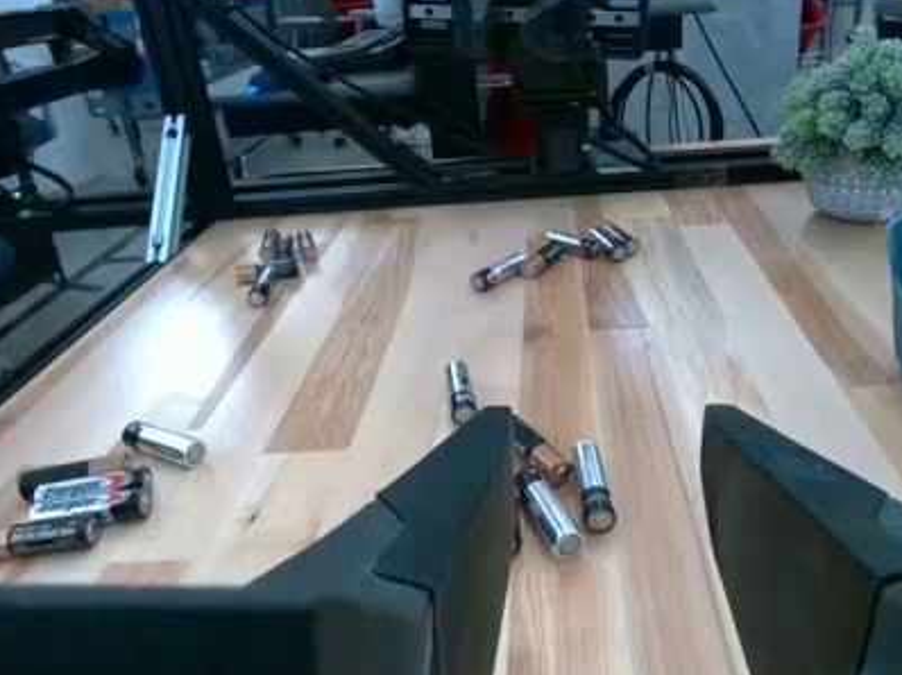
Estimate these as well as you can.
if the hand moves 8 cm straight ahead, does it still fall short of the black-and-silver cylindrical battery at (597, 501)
yes

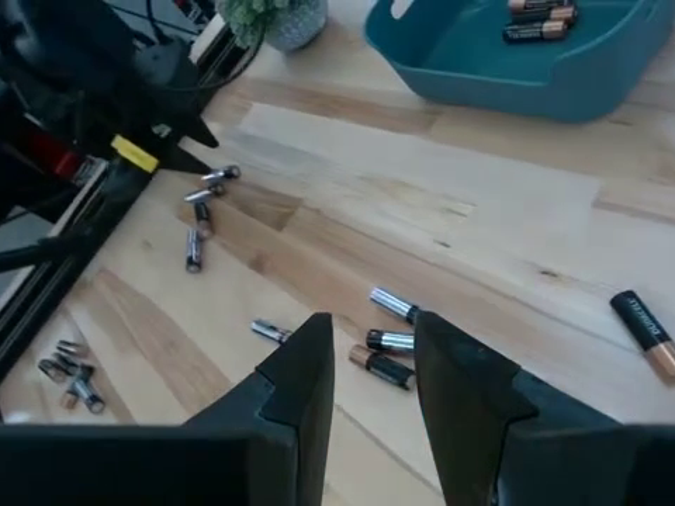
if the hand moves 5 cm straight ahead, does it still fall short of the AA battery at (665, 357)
yes

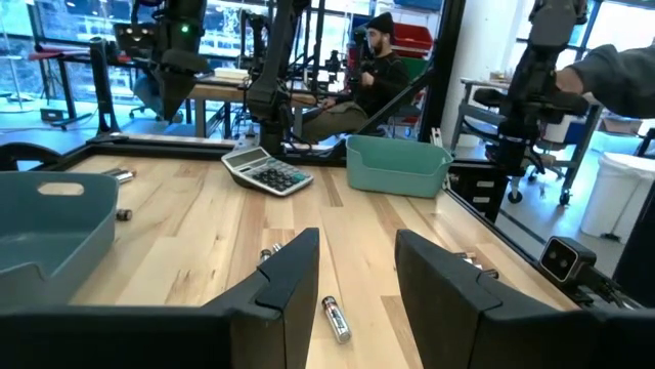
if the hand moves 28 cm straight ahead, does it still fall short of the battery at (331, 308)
no

